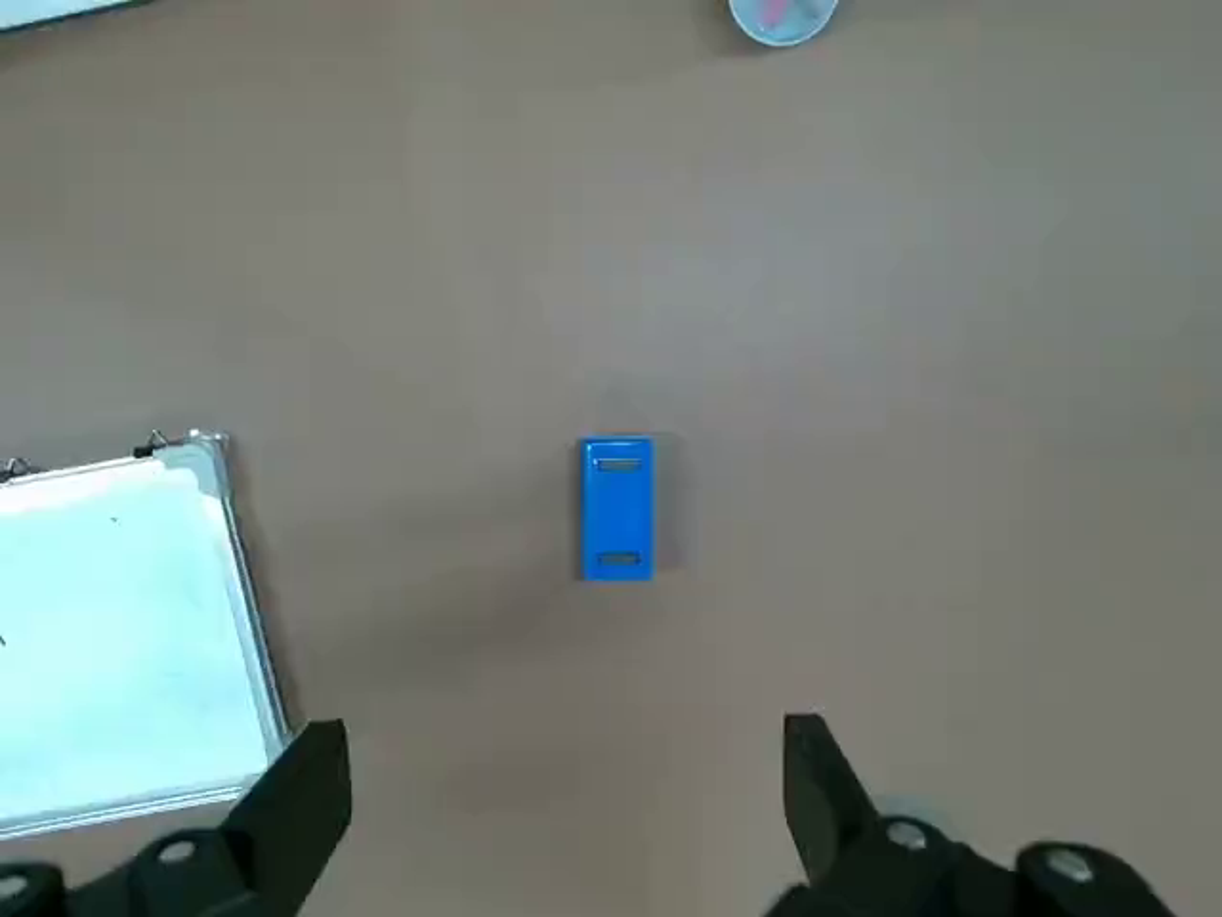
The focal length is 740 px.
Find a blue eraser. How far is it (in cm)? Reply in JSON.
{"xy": [617, 463], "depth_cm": 55.2}
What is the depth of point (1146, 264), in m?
0.56
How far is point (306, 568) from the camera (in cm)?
59.9
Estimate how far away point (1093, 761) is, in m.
0.61
